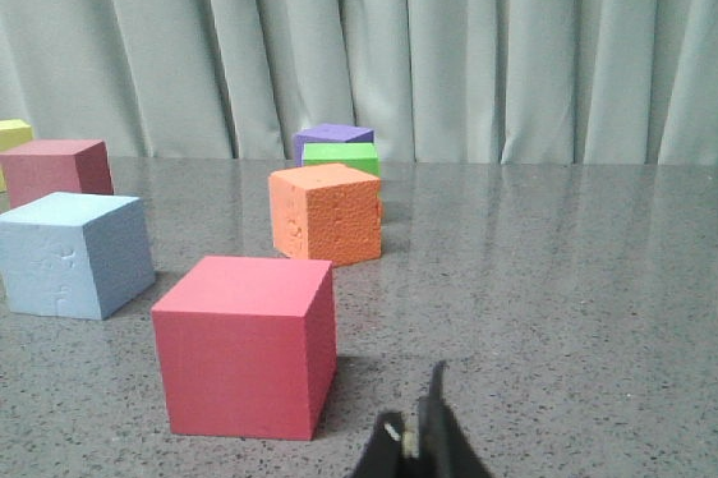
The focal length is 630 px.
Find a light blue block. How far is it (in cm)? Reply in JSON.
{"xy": [74, 249], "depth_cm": 35.8}
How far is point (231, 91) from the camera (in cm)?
74.0
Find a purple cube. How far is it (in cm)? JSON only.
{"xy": [327, 133], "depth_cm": 61.2}
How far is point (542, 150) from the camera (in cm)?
75.9
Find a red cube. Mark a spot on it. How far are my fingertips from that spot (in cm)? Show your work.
Where the fingertips would meet: pixel (420, 458), depth: about 11.7 cm
Red cube: pixel (245, 325), depth: about 24.9 cm
Ahead = object depth - fingertip depth = 24.9 - 11.7 = 13.2 cm
Right of the fingertips: about -6.6 cm
Down from the fingertips: about -1.6 cm
Total distance = sqrt(ahead^2 + right^2 + down^2) = sqrt(13.2^2 + (-6.6)^2 + (-1.6)^2) = 14.8 cm
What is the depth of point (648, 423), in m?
0.283
